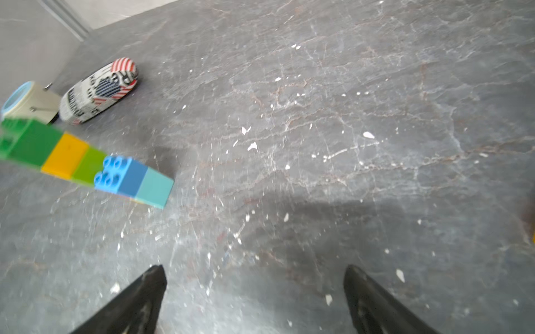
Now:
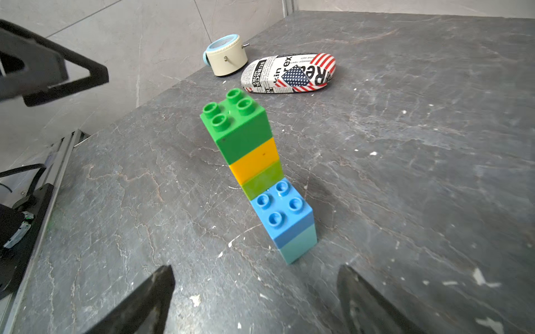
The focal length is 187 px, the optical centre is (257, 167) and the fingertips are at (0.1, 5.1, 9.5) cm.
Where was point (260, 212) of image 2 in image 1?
[99, 186]
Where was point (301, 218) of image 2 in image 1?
[127, 168]
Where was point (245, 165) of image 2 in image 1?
[58, 163]
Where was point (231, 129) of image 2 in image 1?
[13, 145]
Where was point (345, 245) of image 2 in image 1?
[188, 168]
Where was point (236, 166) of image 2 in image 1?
[50, 167]
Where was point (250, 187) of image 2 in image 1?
[84, 176]
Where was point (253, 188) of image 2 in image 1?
[87, 175]
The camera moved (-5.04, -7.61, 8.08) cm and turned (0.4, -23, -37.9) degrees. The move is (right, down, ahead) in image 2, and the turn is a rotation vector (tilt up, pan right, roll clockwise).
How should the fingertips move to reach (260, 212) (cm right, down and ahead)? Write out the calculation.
Same point in image 1: (99, 186)
Lens distortion: small
With the camera's turn undone = (99, 186) rotated by (-0.4, 23, 37.9) degrees = (211, 123)
Shift in y = 123 - 212 = -89 px
Pixels from centre = 123 - 167 = -44 px
Depth = (focal length × move down - pixels from centre × move ahead) / shift = (187 × (-7.61) - (-44) × 8.08) / (-89) = (-1423.07 - (-355.52)) / (-89) = -1067.55 / (-89) = 12.0 cm
Right of the camera ≈ 0.2 cm
Down from the camera ≈ 2.7 cm
From the fingertips = (right, down, depth) - fingertips = (0.2, 2.7, 12.0) - (0.1, 5.1, 9.5) = (0.1, -2.4, 2.5) cm
Would closing now pinch that exact spot? no
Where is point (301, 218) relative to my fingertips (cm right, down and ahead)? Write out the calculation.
Same point in image 1: (127, 168)
Lens distortion: small
With the camera's turn undone = (127, 168) rotated by (-0.4, 23, 37.9) degrees = (235, 123)
Shift in y = 123 - 218 = -95 px
Pixels from centre = 123 - 167 = -44 px
Depth = (focal length × move down - pixels from centre × move ahead) / shift = (187 × (-7.61) - (-44) × 8.08) / (-95) = (-1423.07 - (-355.52)) / (-95) = -1067.55 / (-95) = 11.2 cm
Right of the camera ≈ 2.6 cm
Down from the camera ≈ 2.9 cm
From the fingertips = (right, down, depth) - fingertips = (2.6, 2.9, 11.2) - (0.1, 5.1, 9.5) = (2.5, -2.2, 1.7) cm
Would closing now pinch that exact spot? no
